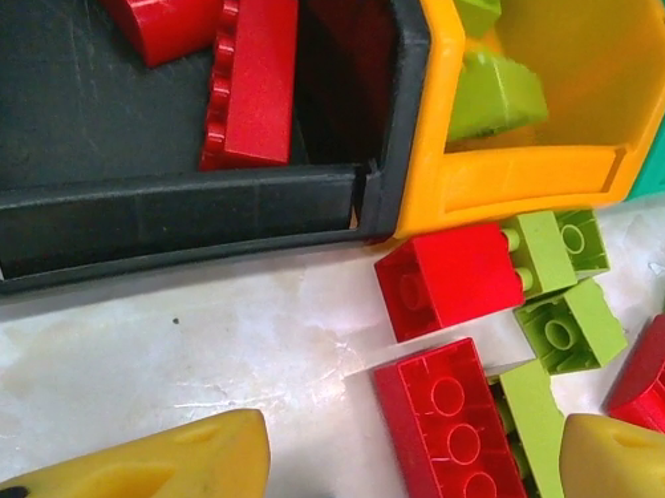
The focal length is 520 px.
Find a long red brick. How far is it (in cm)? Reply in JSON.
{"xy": [459, 442], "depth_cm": 17.4}
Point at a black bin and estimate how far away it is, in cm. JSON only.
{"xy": [154, 217], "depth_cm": 13.2}
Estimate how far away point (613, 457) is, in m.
0.073
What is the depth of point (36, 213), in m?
0.117
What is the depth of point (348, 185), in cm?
15.5
